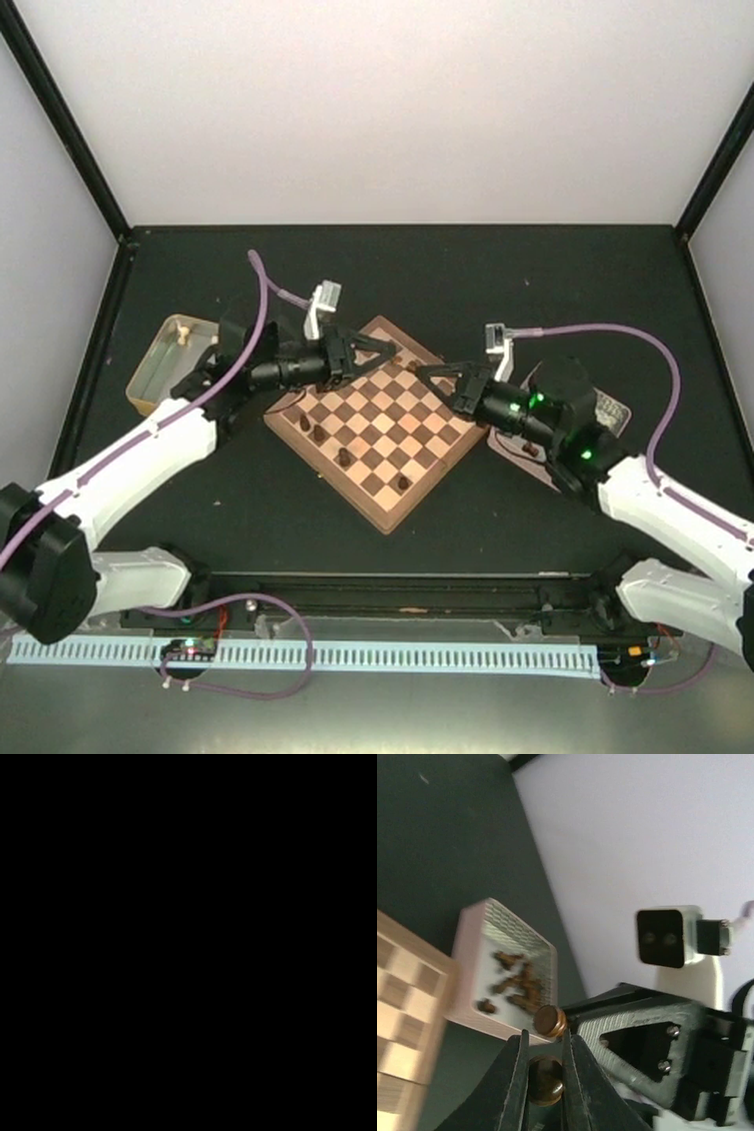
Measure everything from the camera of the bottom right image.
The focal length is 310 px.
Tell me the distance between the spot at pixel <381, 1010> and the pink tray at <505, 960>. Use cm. 22.3 cm
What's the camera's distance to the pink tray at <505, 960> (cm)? 48.0 cm
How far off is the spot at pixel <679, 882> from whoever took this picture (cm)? 66.5 cm
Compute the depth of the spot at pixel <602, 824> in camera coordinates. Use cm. 71.3 cm
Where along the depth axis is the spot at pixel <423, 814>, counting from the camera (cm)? 42.7 cm
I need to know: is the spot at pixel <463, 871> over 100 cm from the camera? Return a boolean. false
